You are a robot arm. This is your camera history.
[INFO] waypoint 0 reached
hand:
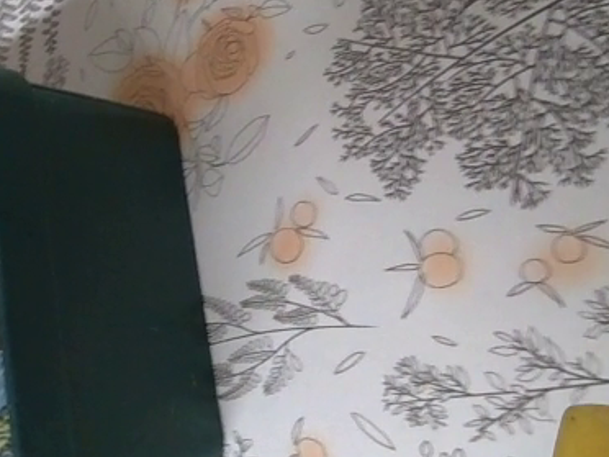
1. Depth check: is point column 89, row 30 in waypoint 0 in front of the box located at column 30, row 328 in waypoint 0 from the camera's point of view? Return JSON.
{"value": false}
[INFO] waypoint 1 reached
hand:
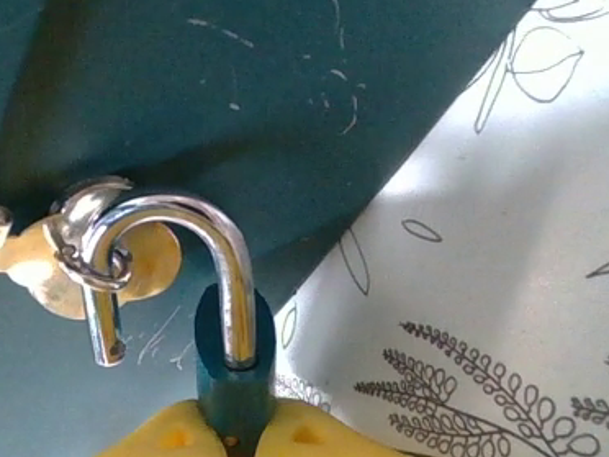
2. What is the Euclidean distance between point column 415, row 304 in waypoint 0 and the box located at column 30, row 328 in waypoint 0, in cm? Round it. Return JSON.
{"value_cm": 10}
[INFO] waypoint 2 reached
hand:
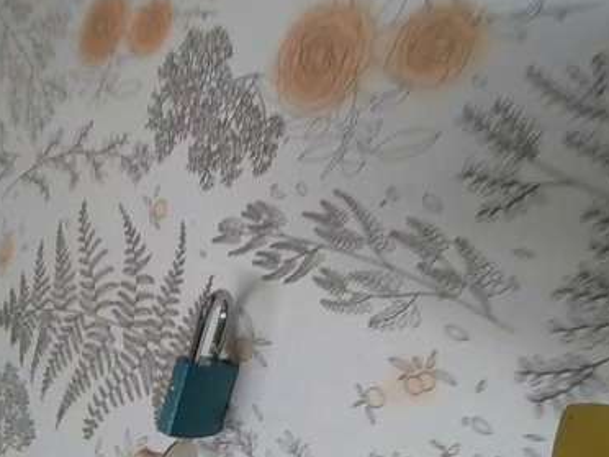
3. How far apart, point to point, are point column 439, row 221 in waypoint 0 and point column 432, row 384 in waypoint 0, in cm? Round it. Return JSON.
{"value_cm": 4}
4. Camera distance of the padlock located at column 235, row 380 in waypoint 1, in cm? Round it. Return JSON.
{"value_cm": 8}
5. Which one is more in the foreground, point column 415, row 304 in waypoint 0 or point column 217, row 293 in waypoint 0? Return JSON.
{"value": "point column 415, row 304 in waypoint 0"}
